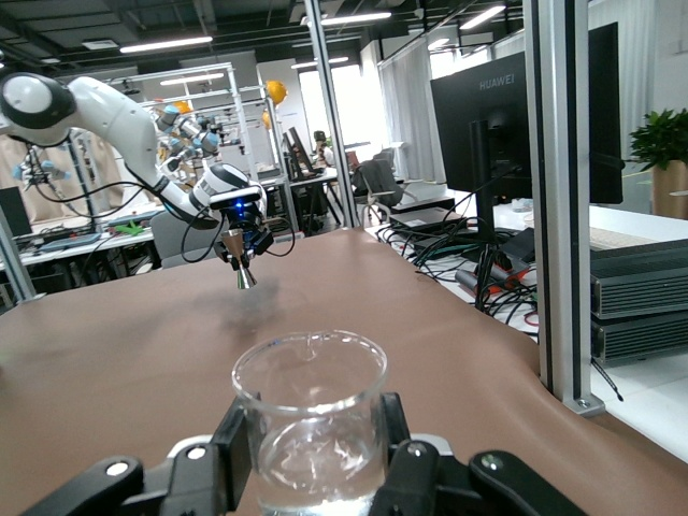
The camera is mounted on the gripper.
Could you work out the distance between the point at (x=341, y=152) and the point at (x=604, y=421)? In cm, please.
Approx. 124.1 centimeters.
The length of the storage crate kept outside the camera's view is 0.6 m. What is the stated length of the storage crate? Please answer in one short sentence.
The stated length of the storage crate is 0.6 m.
What's the camera depth reading for the point at (x=441, y=122)? In cm, please.
Approx. 117.4 centimeters.
Tell me by how much the distant metal cup seen at (x=245, y=272) is farther from the camera than the point at (x=452, y=348). In cm, please.
Approx. 29.3 centimeters.
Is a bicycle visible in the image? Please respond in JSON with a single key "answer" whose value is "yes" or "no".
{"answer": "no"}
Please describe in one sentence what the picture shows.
A black gripper holds a clear glass vessel over a brown-covered table, while a white robotic arm opposite holds a small metallic object in an office-like laboratory.
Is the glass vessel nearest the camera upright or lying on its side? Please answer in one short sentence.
The glass vessel is upright.
